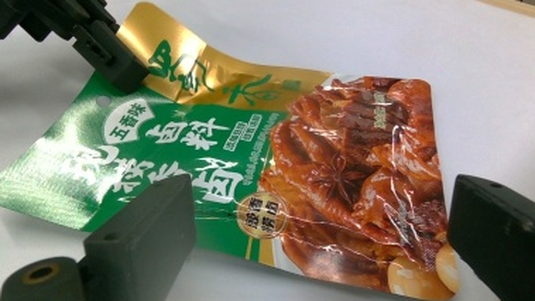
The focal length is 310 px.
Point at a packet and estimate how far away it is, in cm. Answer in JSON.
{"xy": [302, 147], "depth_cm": 17.9}
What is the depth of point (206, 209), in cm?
15.1
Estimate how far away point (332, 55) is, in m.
0.267
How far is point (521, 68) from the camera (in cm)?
25.5
